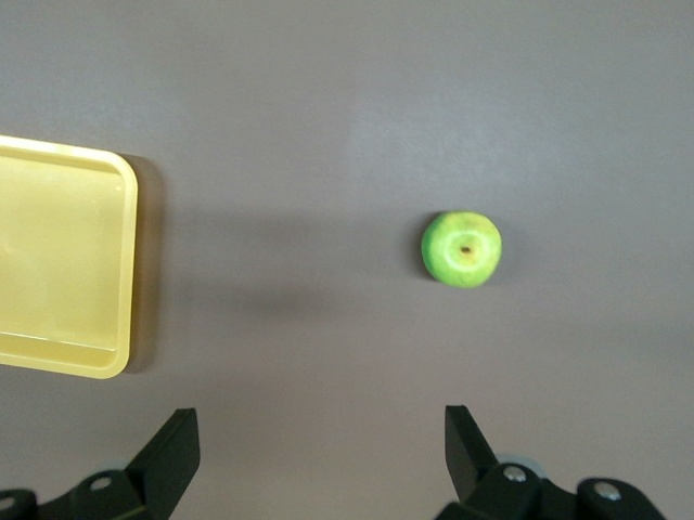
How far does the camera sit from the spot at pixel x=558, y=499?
10.1 centimetres

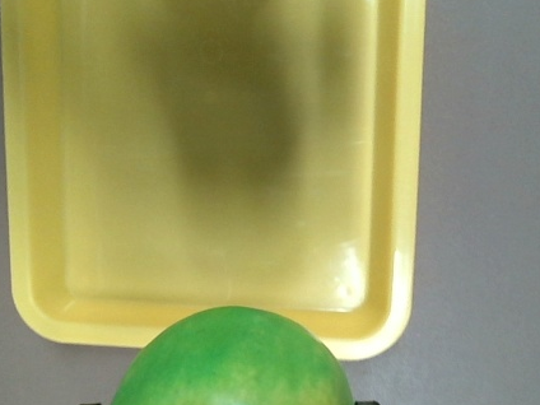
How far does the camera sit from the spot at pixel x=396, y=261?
29.5 centimetres

